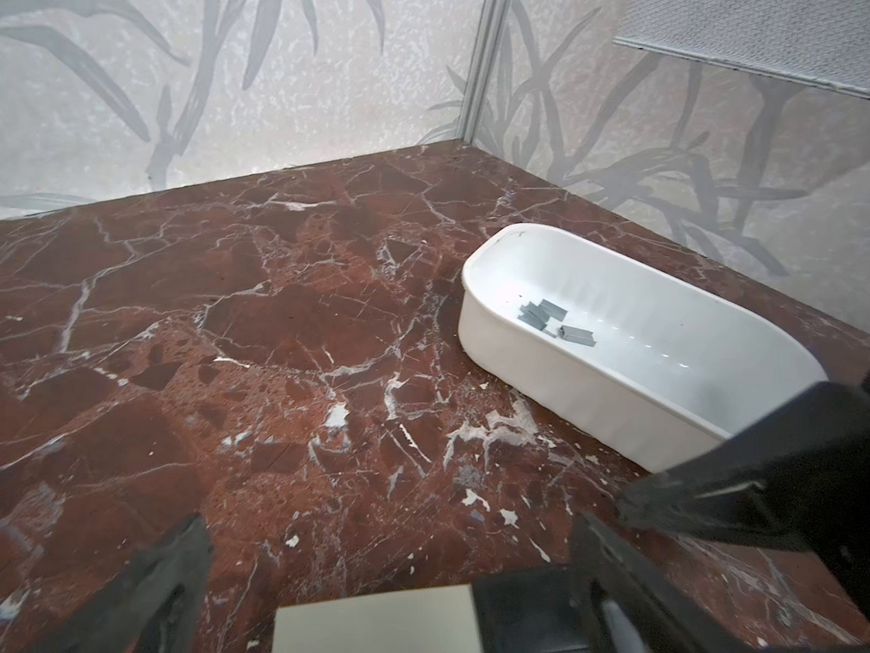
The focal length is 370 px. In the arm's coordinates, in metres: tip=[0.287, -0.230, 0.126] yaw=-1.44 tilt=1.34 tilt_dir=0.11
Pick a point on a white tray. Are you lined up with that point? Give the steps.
White tray: pixel (519, 362)
Spot straight below the gripper: (362, 626)
Gap right in the picture ≈ 0.106 m
Gap up in the picture ≈ 0.145 m
Picture right, in the arm's axes = (cos(yaw), sin(yaw)) = (cos(-1.44), sin(-1.44)) = (0.130, -0.991)
Picture up, in the arm's axes = (-sin(yaw), cos(yaw)) = (0.991, 0.130)
Move = gap right × picture right + gap up × picture up = 0.106 × (0.130, -0.991) + 0.145 × (0.991, 0.130) = (0.157, -0.086) m
Goal = tip + move = (0.287, -0.230) + (0.157, -0.086) = (0.444, -0.316) m
Distance to move = √(0.157² + (-0.086)²) = 0.179 m
Lined up (within 0.02 m)? 0.179 ≥ 0.02, so no
